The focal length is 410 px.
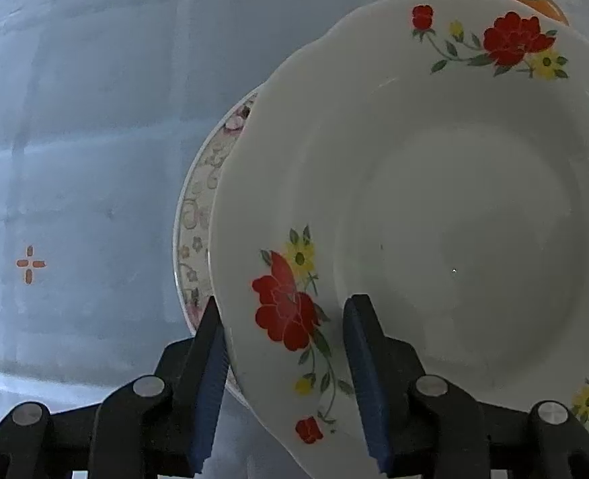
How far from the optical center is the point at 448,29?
121 mm

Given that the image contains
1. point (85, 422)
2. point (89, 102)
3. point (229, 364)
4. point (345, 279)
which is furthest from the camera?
point (89, 102)

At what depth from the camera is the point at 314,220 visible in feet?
0.419

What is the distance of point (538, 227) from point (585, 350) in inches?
2.10

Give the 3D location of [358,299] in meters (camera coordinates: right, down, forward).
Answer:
(0.019, 0.017, 0.119)

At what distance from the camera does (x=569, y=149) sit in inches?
5.27

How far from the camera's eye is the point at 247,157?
0.372 feet

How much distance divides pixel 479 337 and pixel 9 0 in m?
0.388

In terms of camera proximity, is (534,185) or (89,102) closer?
(534,185)

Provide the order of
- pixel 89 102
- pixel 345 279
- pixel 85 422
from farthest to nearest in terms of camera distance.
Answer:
pixel 89 102 → pixel 345 279 → pixel 85 422

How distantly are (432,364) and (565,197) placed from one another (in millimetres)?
83

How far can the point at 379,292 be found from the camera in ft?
0.444

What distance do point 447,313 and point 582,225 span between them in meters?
0.069

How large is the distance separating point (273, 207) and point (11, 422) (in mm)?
89

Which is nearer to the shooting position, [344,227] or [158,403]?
[158,403]

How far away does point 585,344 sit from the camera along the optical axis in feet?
0.419

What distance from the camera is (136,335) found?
7.59 inches

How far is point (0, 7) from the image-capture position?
0.234 meters

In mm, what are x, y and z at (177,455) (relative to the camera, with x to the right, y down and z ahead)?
(-22, 41, 68)

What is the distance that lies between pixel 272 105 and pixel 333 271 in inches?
2.16

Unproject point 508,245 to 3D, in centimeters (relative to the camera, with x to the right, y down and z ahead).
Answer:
(7.9, 0.4, 13.8)

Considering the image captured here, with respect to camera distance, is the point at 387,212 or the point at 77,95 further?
the point at 77,95

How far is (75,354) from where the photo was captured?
19.0 cm
